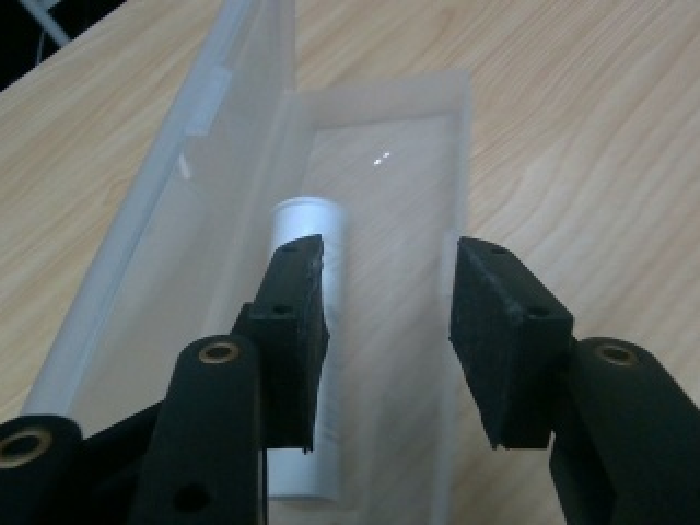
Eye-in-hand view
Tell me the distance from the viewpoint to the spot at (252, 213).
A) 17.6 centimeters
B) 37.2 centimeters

A

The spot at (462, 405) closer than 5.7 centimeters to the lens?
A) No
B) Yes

A

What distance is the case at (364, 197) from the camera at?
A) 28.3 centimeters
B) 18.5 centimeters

B

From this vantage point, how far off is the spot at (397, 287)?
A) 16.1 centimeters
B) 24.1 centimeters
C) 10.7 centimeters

A

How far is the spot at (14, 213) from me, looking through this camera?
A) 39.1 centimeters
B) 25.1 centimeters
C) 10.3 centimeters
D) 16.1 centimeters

B

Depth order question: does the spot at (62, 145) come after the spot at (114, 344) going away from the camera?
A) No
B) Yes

B

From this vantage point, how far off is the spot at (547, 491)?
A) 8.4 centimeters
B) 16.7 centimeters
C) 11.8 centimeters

C

